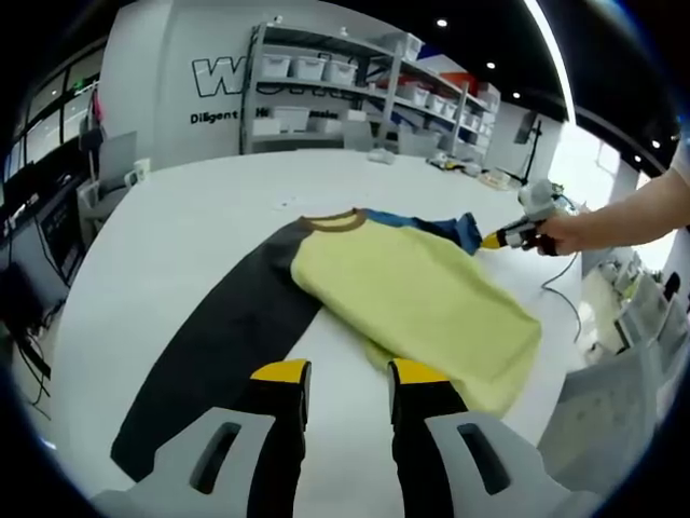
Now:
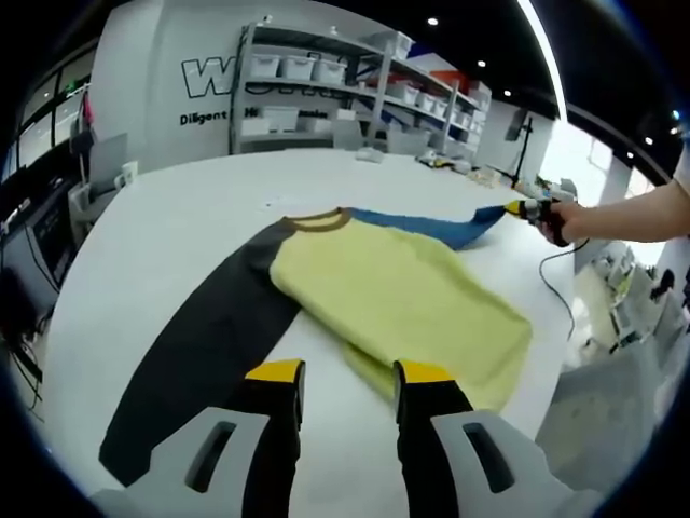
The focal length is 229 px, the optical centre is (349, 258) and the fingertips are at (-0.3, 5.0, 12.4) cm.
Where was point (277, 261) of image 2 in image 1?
[297, 260]
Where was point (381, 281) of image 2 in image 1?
[397, 280]
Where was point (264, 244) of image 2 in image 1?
[283, 243]
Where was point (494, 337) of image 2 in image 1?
[504, 336]
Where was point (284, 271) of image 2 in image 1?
[304, 269]
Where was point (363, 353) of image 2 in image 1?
[385, 350]
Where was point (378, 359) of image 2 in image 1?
[399, 356]
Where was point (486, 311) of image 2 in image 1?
[498, 311]
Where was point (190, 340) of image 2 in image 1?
[208, 338]
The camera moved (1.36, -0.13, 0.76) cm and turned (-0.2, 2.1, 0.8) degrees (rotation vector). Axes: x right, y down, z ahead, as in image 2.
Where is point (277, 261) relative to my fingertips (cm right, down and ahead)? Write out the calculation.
Same point in image 1: (297, 260)
Lens distortion: too large to triangulate
Estimated depth ≈ 28.4 cm
Right of the camera ≈ -9.2 cm
Down from the camera ≈ 0.4 cm
Offset = (right, down, depth) − fingertips = (-9.2, 0.4, 28.4) − (-0.3, 5.0, 12.4) = (-8.9, -4.6, 16.0) cm
Would the fingertips close on that exact spot? no
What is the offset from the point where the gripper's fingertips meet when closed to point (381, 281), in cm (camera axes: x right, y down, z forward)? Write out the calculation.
Same point in image 1: (397, 280)
Lens distortion: small
Without the rotation = (397, 280) rotated by (0.2, -2.1, -0.8) degrees = (389, 278)
Disparity in x = 389 − 381 = 8 px, too small to triangulate
Estimated depth ≈ 30.9 cm
Right of the camera = (x − centre x) × depth / focal length = (381 − 349) × 30.9 / 229 = 4.3 cm
Down from the camera = (y − centre y) × depth / focal length = (281 − 258) × 30.9 / 229 = 3.1 cm
Offset = (right, down, depth) − fingertips = (4.3, 3.1, 30.9) − (-0.3, 5.0, 12.4) = (4.6, -1.9, 18.5) cm
Would the fingertips close on that exact spot? no
